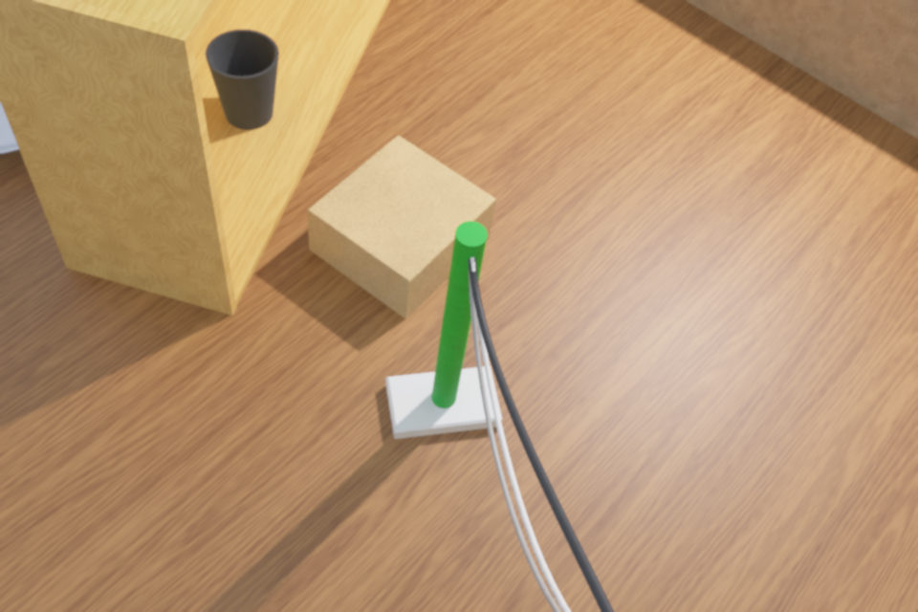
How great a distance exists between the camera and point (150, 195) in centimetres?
75.0

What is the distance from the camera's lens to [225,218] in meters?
0.911

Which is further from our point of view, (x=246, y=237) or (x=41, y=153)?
(x=246, y=237)

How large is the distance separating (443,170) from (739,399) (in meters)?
0.338

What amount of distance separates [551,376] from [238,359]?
272 millimetres

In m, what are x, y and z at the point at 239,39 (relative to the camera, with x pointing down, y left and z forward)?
(-0.259, 0.213, 0.949)

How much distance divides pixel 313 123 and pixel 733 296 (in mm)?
450

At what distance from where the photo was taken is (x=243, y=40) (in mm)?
950

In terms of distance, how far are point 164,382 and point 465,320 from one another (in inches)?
11.07

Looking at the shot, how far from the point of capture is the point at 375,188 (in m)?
0.883

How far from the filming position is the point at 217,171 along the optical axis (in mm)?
942

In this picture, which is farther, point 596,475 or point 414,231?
point 414,231

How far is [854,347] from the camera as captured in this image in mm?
907

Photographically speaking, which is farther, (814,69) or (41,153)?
(814,69)

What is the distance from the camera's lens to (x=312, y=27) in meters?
1.071

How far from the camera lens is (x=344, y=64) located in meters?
1.042

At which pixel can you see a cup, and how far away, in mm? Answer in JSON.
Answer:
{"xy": [249, 92], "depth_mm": 925}

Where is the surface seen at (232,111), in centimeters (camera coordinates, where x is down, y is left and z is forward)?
(-19.0, 22.1, 95.3)
